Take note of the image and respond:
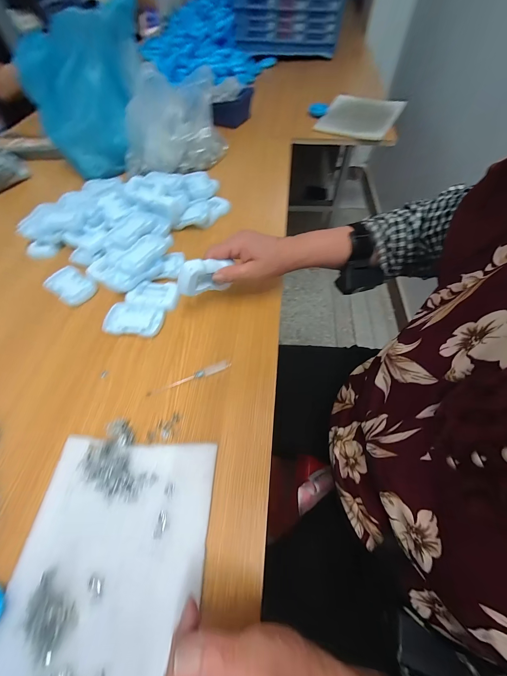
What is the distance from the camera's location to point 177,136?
0.613 m

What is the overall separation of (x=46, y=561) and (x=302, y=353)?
0.458 meters

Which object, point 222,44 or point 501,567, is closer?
point 501,567

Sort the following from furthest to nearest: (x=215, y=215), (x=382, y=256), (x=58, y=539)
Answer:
(x=215, y=215), (x=382, y=256), (x=58, y=539)

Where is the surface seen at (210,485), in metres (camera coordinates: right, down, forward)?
(-0.049, 0.165, 0.291)

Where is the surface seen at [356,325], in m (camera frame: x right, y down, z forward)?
(0.532, -0.063, 1.343)

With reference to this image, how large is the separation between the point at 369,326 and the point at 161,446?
4.090 ft

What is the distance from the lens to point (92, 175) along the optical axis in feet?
2.165

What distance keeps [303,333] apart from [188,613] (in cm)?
120.1

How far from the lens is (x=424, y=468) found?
248mm

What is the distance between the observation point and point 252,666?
16.3 centimetres

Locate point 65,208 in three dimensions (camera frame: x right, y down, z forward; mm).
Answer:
(-398, -275, 548)

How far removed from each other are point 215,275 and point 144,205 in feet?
0.938

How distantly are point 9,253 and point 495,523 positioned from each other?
805mm

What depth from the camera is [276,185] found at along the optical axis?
52.34 inches

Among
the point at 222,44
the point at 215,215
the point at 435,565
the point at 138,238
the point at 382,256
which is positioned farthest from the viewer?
the point at 222,44

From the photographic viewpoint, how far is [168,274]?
0.466 metres

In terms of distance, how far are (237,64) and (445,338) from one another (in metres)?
1.247

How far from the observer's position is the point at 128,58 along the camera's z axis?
1.881 feet

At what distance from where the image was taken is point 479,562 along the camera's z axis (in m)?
0.193

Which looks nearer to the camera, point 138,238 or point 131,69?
point 138,238

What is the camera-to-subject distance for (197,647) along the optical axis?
0.532 feet

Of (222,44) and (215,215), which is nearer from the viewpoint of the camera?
(215,215)
